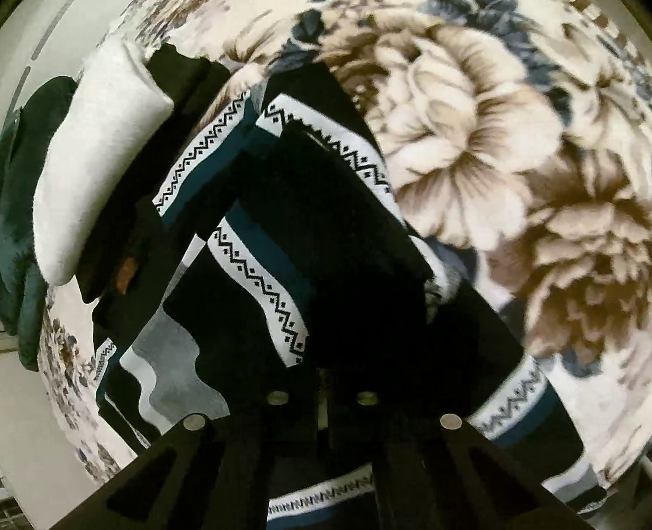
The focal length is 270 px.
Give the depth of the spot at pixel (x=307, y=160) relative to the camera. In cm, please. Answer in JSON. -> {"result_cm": 13.9}
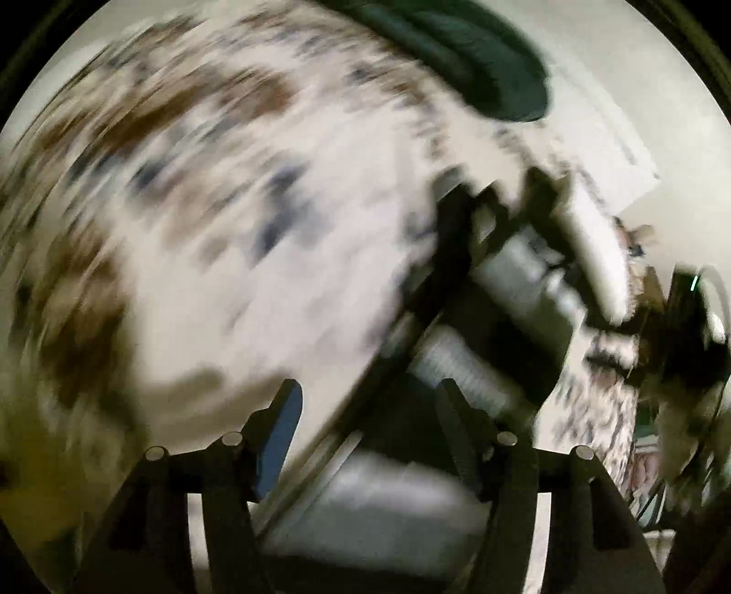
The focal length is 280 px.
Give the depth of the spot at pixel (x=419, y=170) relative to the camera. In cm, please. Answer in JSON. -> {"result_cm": 31.5}
